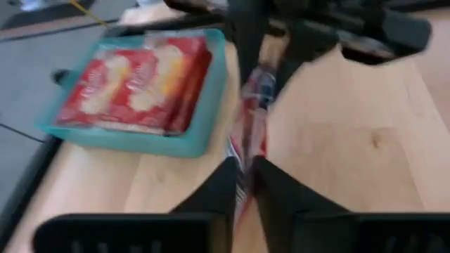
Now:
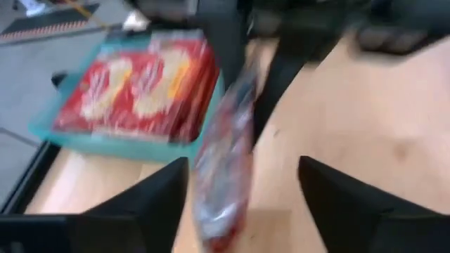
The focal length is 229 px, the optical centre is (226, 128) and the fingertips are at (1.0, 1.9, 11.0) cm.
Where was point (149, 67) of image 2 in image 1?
[144, 64]
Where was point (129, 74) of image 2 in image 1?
[126, 71]
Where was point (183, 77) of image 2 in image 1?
[176, 74]
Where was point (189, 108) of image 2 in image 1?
[181, 102]
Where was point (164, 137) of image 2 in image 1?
[159, 129]
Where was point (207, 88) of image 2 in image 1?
[198, 84]
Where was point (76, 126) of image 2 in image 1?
[78, 120]
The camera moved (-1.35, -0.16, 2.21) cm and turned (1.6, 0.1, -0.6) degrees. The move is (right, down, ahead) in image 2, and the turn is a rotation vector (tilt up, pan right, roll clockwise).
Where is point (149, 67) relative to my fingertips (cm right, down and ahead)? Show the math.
Match in image 1: (144, 64)
Lens distortion: small
Without the rotation = (144, 64) rotated by (-1.6, -0.1, 0.6) degrees = (145, 70)
Parallax in x = 145 − 149 = -4 px, too small to triangulate
Depth ≈ 31.3 cm
Right of the camera ≈ -10.7 cm
Down from the camera ≈ -8.5 cm
From the fingertips = (right, down, depth) − fingertips = (-10.7, -8.5, 31.3) − (1.0, 1.9, 11.0) = (-11.7, -10.4, 20.3) cm
Between the fingers? no
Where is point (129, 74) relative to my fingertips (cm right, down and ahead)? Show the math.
Match in image 1: (126, 71)
Lens distortion: small
Without the rotation = (126, 71) rotated by (-1.6, -0.1, 0.6) degrees = (127, 77)
Parallax in y = 77 − 74 = 3 px, too small to triangulate
Depth ≈ 31.4 cm
Right of the camera ≈ -13.4 cm
Down from the camera ≈ -7.6 cm
From the fingertips = (right, down, depth) − fingertips = (-13.4, -7.6, 31.4) − (1.0, 1.9, 11.0) = (-14.4, -9.5, 20.4) cm
Between the fingers? no
